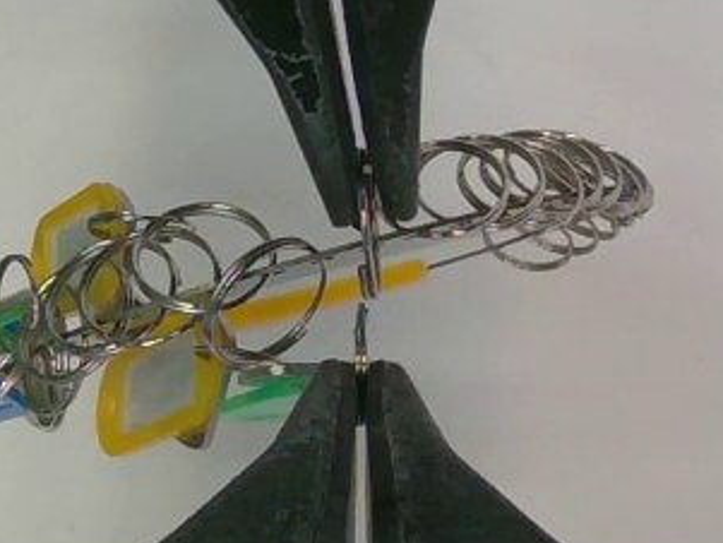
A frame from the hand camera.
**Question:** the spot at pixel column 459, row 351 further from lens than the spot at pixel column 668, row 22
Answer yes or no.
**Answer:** no

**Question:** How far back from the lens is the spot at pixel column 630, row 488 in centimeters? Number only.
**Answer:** 48.8

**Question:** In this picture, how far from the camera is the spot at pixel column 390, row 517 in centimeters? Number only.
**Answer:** 9.1

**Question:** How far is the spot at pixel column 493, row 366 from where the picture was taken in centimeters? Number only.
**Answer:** 45.8

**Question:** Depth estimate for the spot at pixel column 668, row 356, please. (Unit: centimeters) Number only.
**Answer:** 51.8

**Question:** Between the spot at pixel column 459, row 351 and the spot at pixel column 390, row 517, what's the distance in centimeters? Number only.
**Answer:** 36.0

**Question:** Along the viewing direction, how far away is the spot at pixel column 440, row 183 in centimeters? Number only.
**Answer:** 43.7

